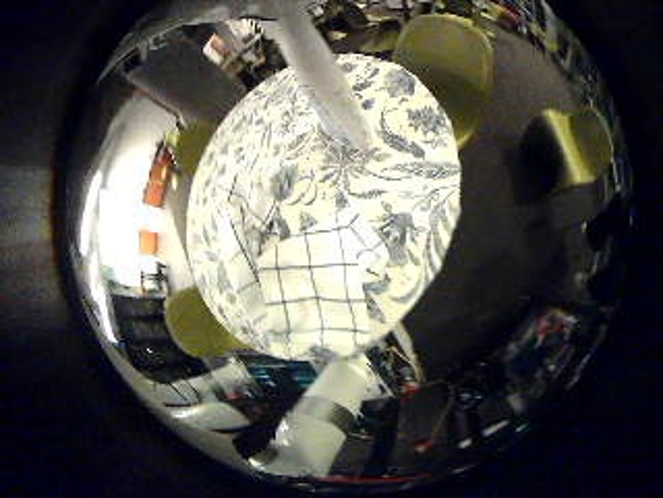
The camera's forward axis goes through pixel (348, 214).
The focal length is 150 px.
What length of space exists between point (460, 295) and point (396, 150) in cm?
104.1

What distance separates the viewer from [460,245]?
85.5 cm

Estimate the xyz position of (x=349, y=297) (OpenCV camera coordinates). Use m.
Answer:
(-0.005, 0.131, 0.212)

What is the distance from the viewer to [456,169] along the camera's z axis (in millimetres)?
220

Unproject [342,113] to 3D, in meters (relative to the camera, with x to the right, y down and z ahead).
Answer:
(-0.013, -0.134, 0.196)

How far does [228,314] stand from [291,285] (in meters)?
0.270

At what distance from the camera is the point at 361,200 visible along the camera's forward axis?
25.5cm

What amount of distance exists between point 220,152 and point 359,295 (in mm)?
664

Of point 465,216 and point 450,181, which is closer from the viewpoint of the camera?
point 450,181

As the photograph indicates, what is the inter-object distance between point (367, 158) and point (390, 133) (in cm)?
6.5

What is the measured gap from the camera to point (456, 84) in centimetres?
41.7

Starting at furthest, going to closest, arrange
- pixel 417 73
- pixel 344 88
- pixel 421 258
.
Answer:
pixel 417 73, pixel 421 258, pixel 344 88

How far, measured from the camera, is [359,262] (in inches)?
8.35

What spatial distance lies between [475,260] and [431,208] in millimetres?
946

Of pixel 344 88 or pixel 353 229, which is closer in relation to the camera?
pixel 344 88

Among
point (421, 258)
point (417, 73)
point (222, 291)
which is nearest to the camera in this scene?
point (421, 258)

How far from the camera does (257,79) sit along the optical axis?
1.872 metres

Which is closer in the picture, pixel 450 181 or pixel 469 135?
pixel 450 181

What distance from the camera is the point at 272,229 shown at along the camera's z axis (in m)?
0.297

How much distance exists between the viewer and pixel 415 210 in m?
0.226

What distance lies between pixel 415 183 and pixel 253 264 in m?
0.302

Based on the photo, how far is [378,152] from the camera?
10.43 inches

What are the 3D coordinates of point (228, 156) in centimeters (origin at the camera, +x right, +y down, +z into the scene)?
(-41.9, -17.9, 42.4)
